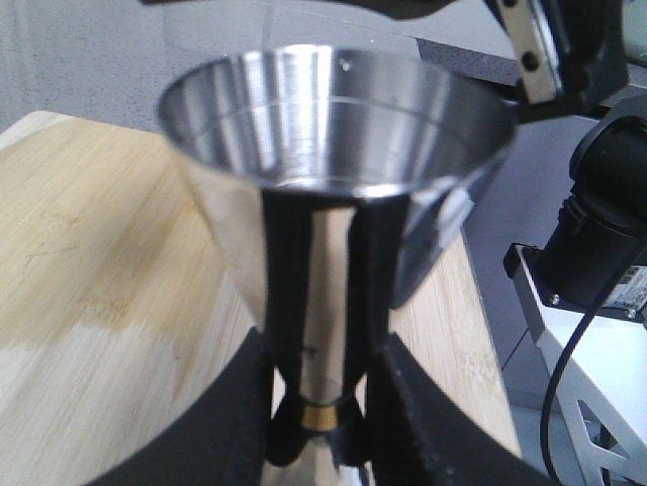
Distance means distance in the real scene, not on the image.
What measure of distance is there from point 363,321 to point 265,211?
28 millimetres

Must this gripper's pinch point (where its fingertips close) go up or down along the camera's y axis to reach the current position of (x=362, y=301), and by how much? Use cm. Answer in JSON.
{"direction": "up", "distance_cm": 2.1}

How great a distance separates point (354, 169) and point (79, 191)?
0.191 m

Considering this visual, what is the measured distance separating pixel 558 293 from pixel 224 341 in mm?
354

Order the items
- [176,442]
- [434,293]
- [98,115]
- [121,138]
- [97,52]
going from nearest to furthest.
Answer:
1. [176,442]
2. [434,293]
3. [121,138]
4. [98,115]
5. [97,52]

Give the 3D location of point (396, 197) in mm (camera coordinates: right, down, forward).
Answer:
(10, -3, 66)

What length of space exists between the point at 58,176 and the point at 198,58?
27.4 cm

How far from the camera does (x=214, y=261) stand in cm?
24.0

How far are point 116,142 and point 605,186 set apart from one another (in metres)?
0.365

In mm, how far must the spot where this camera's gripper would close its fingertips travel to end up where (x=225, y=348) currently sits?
95

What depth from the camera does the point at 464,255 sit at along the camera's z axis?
283 mm

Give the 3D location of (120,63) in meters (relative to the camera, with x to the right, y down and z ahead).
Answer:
(-0.184, -0.144, 0.456)

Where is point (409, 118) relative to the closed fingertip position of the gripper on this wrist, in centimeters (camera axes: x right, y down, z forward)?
(2.1, -5.8, 0.4)

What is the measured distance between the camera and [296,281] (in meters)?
0.076

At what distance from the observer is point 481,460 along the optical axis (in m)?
0.068

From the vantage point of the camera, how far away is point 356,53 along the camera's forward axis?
0.120 m

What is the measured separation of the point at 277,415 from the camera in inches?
4.11

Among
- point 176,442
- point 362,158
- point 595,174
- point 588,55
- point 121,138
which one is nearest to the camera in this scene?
point 176,442

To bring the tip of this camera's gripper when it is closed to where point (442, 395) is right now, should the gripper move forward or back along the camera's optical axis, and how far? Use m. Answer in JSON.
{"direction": "back", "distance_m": 0.030}

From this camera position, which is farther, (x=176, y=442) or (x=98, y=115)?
(x=98, y=115)

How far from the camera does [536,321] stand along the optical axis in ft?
1.479

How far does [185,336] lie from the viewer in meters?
0.202

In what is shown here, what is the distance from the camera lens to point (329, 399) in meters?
0.096

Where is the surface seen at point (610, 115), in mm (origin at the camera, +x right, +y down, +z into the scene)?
(232, -86, 408)

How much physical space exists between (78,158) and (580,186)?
0.381 m

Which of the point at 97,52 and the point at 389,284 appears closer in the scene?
the point at 389,284

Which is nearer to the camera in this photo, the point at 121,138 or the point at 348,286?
the point at 348,286
